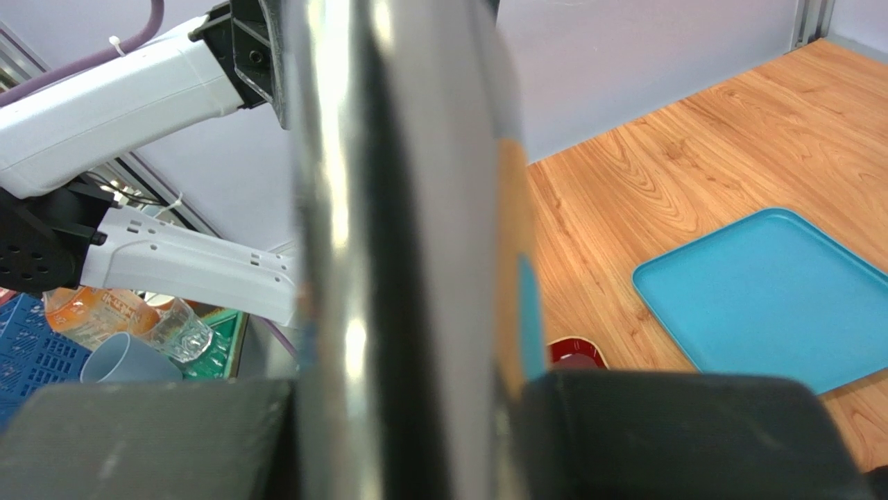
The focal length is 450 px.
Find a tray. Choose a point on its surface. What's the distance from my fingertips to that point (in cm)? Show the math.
Where the fingertips would meet: at (436, 300), depth ≈ 14.9 cm
Tray: at (766, 299), depth ≈ 43.3 cm
Ahead = object depth - fingertip depth = 43.3 - 14.9 = 28.4 cm
Right of the fingertips ≈ 32.1 cm
Down from the fingertips ≈ 3.3 cm
Straight-line distance = √(ahead² + right² + down²) = √(28.4² + 32.1² + 3.3²) = 43.0 cm
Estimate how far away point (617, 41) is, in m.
0.664
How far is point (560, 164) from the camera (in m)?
0.686
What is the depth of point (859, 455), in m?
0.336
